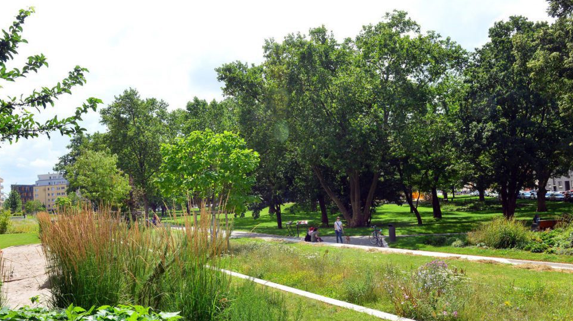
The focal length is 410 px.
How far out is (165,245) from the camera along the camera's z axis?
5.60 meters

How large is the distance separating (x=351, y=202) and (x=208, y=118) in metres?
20.0

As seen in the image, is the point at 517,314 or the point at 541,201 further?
the point at 541,201

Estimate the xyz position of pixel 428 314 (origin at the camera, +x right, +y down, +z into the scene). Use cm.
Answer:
(241, 261, 689)

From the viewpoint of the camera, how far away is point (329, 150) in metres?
27.2

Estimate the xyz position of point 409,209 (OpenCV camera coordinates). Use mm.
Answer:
(16971, 6816, 56099)

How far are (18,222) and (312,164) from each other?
2998 cm

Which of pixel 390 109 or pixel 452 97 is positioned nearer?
pixel 390 109

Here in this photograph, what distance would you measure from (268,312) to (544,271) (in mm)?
10308

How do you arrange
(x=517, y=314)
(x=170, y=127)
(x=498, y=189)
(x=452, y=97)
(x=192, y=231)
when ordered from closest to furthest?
1. (x=192, y=231)
2. (x=517, y=314)
3. (x=452, y=97)
4. (x=498, y=189)
5. (x=170, y=127)

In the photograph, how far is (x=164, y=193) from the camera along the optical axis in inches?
745

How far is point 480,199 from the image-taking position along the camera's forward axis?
5336cm

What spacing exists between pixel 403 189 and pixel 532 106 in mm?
12507

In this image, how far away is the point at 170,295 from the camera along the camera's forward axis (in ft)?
17.4

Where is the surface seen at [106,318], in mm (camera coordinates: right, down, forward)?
(-1722, 1509, 3869)

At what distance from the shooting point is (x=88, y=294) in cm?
526

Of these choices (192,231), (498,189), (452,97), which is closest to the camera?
(192,231)

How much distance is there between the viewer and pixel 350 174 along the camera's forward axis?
100 feet

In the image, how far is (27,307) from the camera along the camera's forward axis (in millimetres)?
4455

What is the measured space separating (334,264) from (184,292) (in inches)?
271

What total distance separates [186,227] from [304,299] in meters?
3.85

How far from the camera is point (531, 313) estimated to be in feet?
21.5
